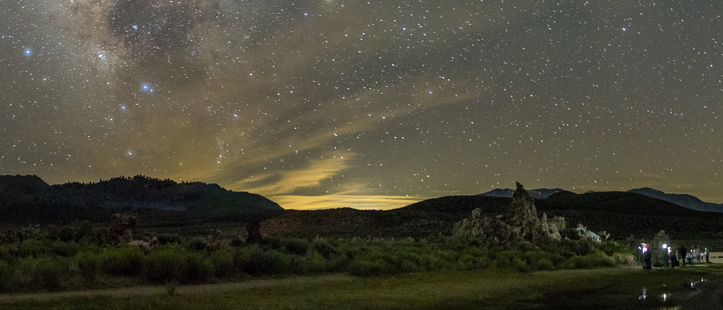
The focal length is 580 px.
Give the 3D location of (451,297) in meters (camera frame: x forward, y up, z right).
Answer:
(15.82, -3.92, 2.47)

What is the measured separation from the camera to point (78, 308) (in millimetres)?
12443

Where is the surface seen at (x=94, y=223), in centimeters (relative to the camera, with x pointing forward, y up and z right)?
(7897, -945, -3654)

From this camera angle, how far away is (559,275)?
75.9 feet

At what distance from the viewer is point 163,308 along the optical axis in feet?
42.0

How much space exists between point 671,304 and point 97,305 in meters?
13.6

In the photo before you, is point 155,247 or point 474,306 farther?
point 155,247

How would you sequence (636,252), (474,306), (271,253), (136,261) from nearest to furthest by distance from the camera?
1. (474,306)
2. (136,261)
3. (271,253)
4. (636,252)

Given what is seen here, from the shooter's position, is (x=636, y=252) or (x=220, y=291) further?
(x=636, y=252)

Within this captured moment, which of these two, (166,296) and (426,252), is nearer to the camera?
(166,296)

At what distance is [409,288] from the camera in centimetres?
1781

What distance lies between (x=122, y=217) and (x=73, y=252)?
229 inches

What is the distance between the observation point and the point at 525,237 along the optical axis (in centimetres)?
3501

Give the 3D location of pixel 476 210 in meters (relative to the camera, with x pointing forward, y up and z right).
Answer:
(41.81, -4.05, 8.34)

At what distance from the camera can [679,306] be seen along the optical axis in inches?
539

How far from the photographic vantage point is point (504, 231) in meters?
36.1

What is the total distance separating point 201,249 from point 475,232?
20.2 metres

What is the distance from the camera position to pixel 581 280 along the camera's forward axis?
2088 cm

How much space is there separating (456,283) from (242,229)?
45.1 metres

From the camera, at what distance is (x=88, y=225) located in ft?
94.6

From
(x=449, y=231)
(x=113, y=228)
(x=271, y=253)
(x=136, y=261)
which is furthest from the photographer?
(x=449, y=231)

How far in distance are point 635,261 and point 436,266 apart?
42.4ft

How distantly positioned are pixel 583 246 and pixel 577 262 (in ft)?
19.0
